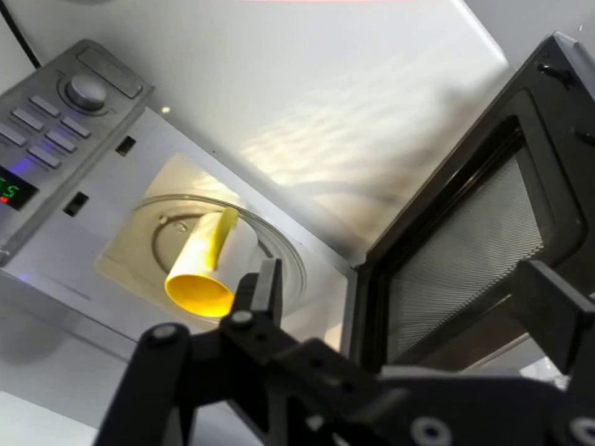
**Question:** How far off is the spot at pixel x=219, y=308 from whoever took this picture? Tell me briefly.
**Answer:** In this image, the depth of the spot at pixel x=219, y=308 is roughly 50.3 cm.

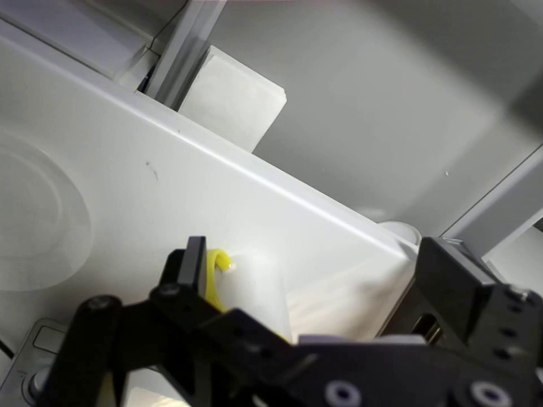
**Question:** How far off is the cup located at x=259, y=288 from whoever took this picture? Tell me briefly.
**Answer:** In this image, the depth of the cup located at x=259, y=288 is roughly 36.9 cm.

